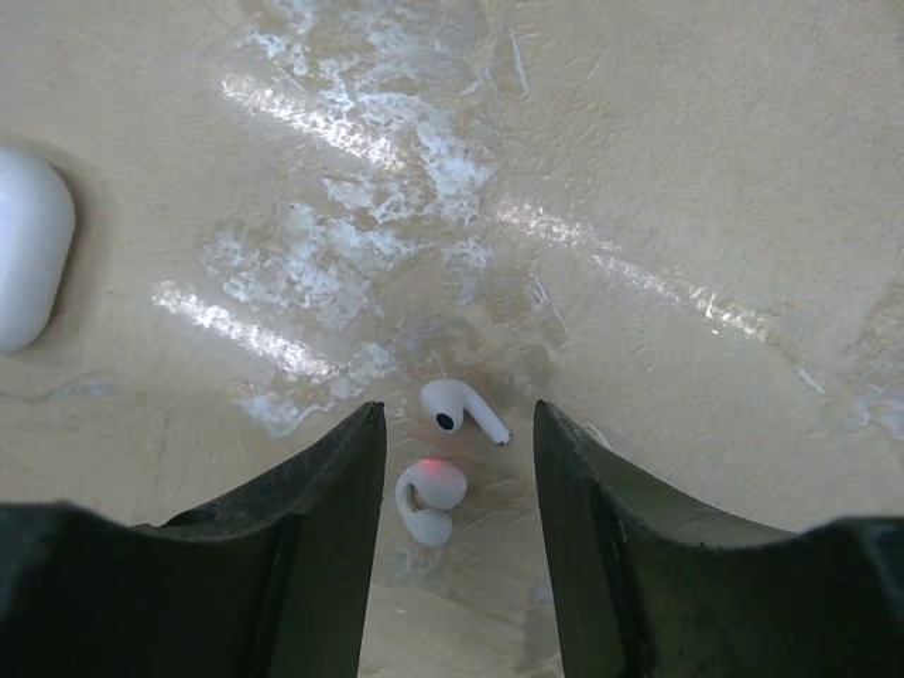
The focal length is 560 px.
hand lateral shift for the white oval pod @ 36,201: left by 5.1in
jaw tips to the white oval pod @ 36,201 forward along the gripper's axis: 2.3in
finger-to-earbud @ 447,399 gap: 0.8in
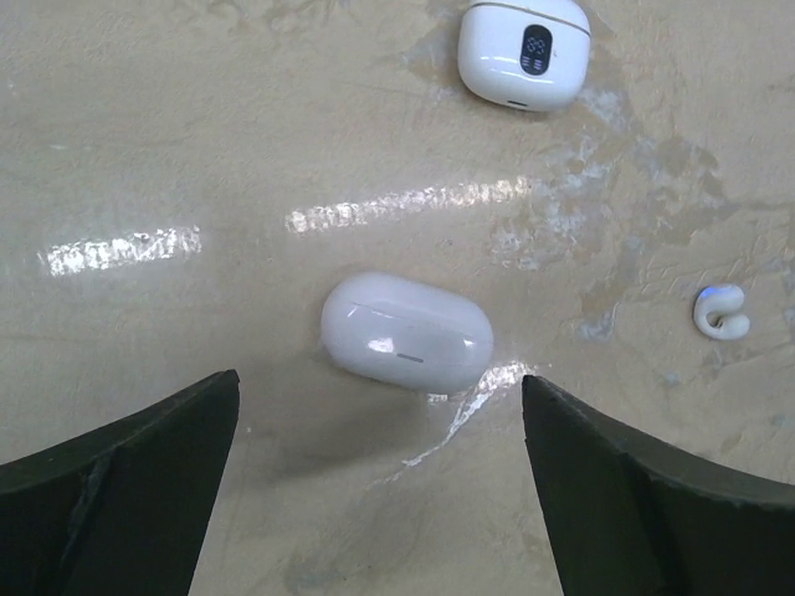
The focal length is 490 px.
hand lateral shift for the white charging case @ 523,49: right by 2.1in
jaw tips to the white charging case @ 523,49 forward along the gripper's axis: 4.4in
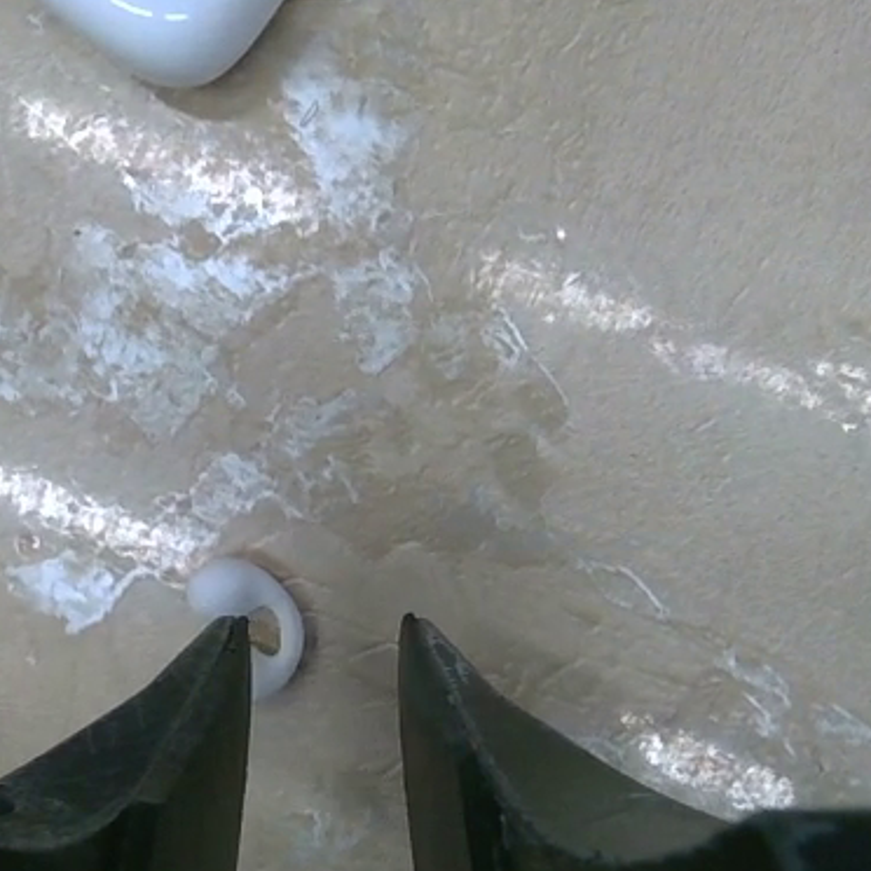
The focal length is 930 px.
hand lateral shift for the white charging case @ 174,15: left by 0.9in
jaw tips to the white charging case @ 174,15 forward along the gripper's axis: 3.0in
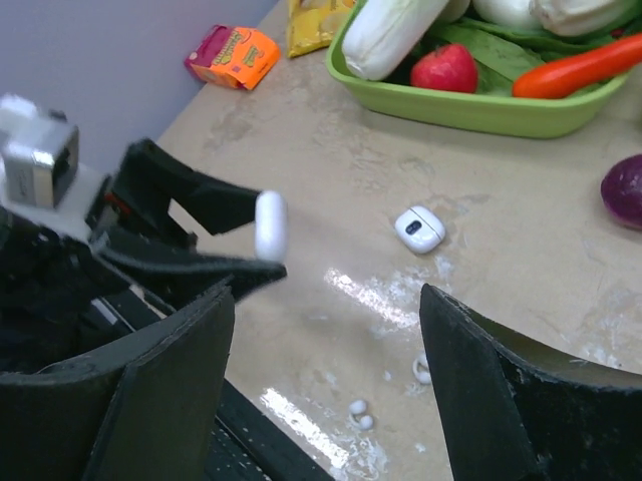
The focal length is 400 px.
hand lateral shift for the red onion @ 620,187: right by 10.5in
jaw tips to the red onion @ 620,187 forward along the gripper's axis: 7.4in
